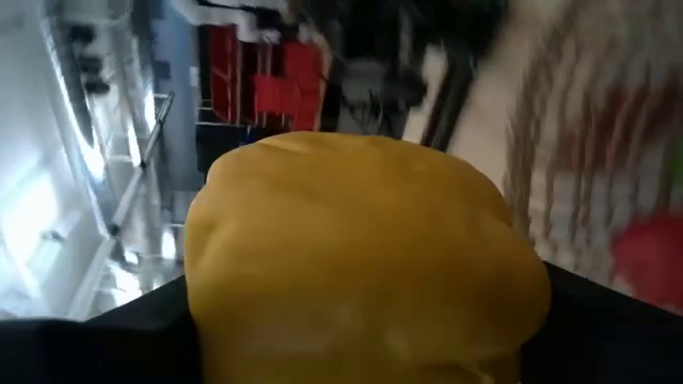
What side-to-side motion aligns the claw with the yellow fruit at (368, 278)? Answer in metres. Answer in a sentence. The sideways correction needed to align the end effector with the yellow fruit at (368, 278) is 0.005 metres to the left.
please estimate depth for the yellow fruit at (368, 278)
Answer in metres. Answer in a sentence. The camera is separated from the yellow fruit at (368, 278) by 0.064 metres.
